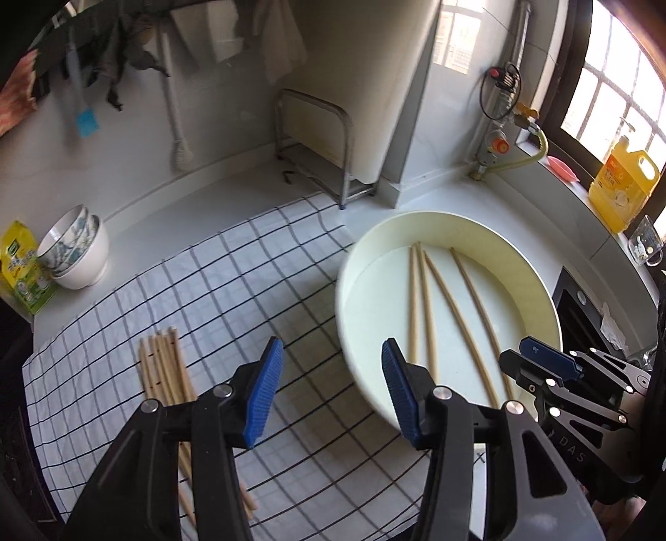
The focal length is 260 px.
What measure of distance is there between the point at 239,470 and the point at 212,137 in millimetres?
513

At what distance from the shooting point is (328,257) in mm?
355

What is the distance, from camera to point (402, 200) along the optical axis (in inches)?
16.76

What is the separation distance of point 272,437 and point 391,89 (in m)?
0.42

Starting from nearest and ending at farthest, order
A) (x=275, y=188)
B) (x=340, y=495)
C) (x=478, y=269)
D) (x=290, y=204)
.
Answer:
(x=340, y=495), (x=478, y=269), (x=290, y=204), (x=275, y=188)

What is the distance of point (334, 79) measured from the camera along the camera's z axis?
0.28 meters

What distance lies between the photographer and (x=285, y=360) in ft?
0.89

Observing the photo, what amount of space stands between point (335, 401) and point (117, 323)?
1.041ft

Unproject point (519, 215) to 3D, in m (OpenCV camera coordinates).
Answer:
(0.445, -0.153, 0.475)

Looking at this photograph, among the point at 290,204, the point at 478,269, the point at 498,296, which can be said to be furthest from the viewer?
the point at 290,204

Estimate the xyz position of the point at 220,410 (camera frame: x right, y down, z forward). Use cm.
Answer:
(-3.5, 4.0, 6.6)

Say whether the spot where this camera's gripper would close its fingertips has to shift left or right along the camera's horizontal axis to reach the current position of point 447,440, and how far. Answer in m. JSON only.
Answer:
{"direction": "right", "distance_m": 0.031}

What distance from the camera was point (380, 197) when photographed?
0.44 metres

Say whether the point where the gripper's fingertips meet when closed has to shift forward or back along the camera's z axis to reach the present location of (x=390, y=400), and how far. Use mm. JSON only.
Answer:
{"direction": "forward", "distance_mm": 101}

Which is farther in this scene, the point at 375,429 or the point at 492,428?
the point at 375,429

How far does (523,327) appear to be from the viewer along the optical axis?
284mm

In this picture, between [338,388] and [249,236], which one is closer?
[338,388]

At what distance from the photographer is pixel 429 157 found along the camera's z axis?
0.41 metres

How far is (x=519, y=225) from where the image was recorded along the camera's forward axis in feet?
1.49

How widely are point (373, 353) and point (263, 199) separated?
322mm

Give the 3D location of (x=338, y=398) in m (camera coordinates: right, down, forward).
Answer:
(0.007, 0.127, 0.252)

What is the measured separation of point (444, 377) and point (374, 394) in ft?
0.36

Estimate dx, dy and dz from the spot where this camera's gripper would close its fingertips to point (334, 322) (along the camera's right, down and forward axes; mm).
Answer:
(2, 17, 171)

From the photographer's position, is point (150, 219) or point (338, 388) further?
point (150, 219)

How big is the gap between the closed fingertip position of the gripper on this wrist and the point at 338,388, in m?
0.15

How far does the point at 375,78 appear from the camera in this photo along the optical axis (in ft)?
0.80

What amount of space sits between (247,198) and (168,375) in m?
0.32
